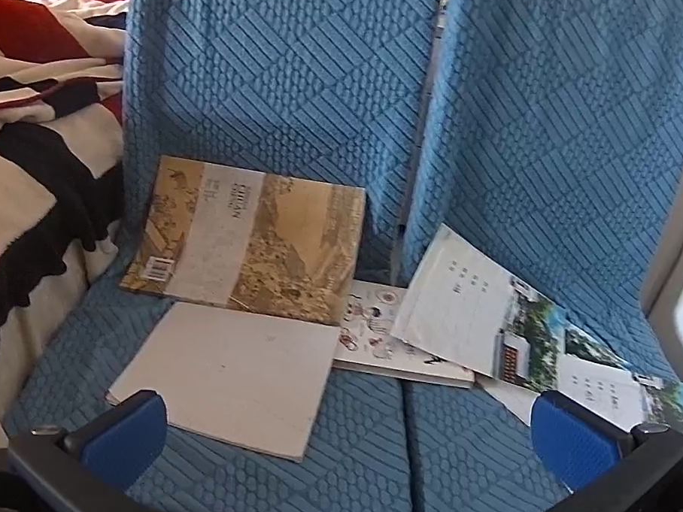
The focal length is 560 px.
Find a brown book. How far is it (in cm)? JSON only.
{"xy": [228, 237], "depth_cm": 70.0}
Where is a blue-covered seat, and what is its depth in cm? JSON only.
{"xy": [587, 7], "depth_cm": 57.2}
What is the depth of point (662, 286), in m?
0.868
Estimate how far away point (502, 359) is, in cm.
64.2
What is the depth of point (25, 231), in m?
0.505
